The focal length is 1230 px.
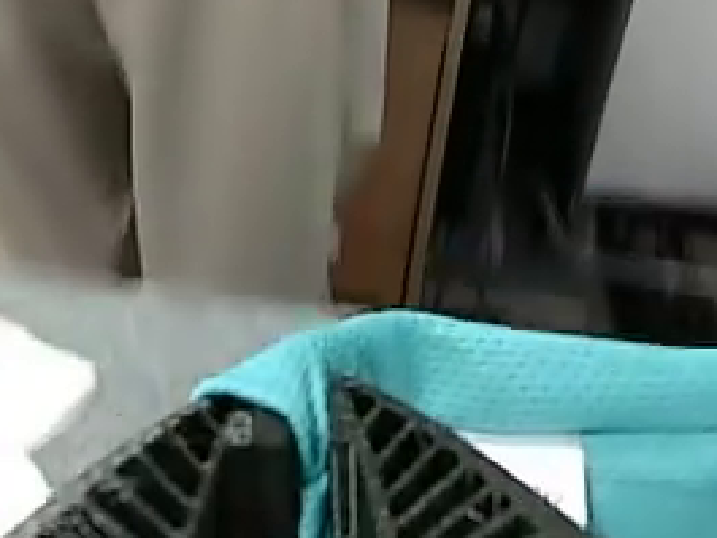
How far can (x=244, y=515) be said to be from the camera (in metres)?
0.12

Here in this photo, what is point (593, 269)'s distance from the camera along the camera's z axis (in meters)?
1.52

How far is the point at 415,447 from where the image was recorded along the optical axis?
121mm

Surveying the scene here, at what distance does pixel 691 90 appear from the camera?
1480 mm

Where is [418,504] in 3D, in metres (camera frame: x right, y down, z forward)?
(0.005, 0.021, 0.110)

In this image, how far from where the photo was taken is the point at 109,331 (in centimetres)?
61.4

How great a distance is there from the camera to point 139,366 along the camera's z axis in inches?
23.37

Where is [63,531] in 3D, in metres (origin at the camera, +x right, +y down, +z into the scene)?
(-0.025, 0.022, 0.106)

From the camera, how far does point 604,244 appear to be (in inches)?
61.21

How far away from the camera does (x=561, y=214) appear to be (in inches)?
62.57

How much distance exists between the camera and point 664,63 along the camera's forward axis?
146.8 cm

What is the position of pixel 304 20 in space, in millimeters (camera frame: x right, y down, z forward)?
(-32, -148, 722)
